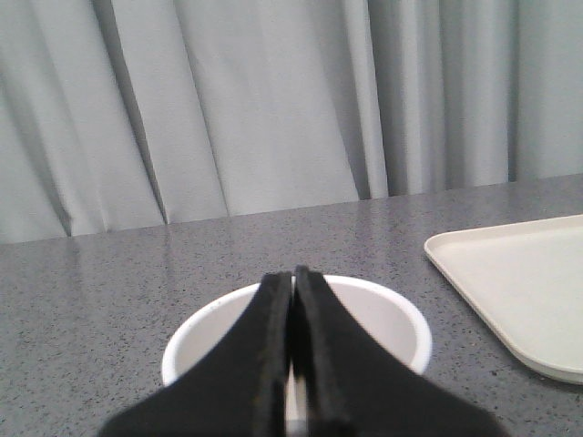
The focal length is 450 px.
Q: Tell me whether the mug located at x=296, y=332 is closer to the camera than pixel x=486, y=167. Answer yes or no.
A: yes
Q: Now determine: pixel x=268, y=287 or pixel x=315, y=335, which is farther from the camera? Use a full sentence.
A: Between pixel x=268, y=287 and pixel x=315, y=335, the greater distance from the camera belongs to pixel x=268, y=287.
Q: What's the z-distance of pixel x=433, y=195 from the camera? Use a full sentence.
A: In camera coordinates, pixel x=433, y=195 has a depth of 618mm.
